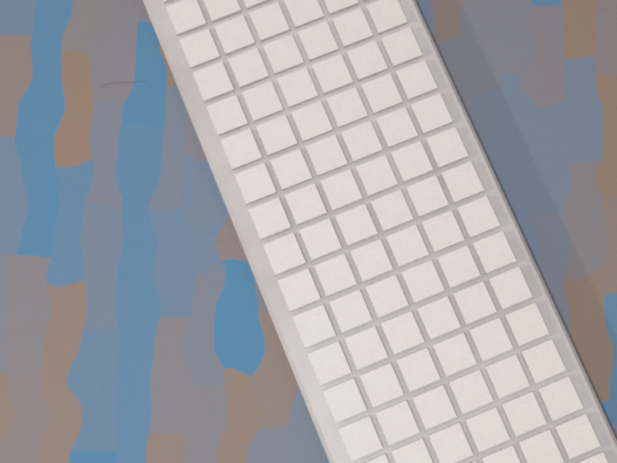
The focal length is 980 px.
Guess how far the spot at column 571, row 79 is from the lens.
About 0.511m.
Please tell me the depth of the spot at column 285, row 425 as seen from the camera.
About 0.477m.
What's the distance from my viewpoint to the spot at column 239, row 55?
About 0.494m.
